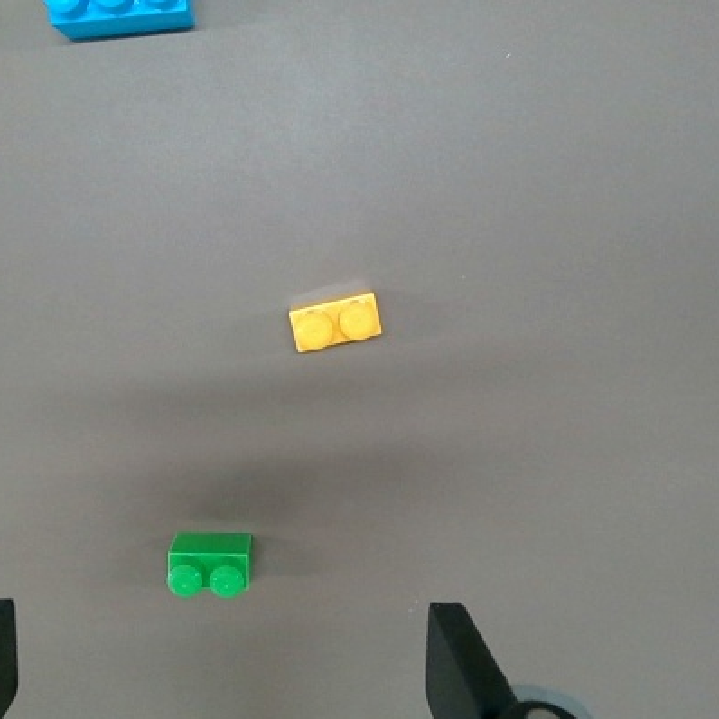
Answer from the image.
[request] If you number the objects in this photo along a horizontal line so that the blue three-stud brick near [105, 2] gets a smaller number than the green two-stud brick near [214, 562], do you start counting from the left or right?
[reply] left
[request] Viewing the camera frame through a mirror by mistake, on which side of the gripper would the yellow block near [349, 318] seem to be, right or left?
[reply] left
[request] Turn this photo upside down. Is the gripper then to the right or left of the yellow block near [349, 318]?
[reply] right
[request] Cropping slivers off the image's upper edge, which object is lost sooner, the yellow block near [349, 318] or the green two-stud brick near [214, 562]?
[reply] the yellow block
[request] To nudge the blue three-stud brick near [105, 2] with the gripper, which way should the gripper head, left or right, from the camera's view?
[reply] left
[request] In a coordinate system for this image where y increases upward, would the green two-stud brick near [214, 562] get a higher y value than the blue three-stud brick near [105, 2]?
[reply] no
